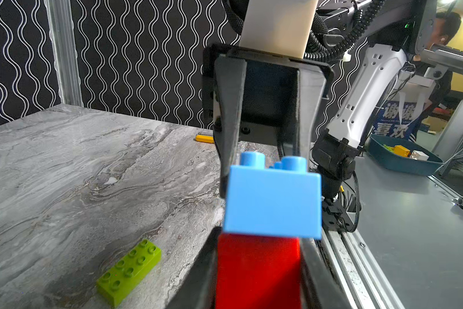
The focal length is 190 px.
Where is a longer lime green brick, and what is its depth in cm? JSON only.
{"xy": [119, 281], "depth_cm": 22.9}
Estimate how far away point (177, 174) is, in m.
0.448
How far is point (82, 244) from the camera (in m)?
0.273
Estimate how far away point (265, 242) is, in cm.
6.8
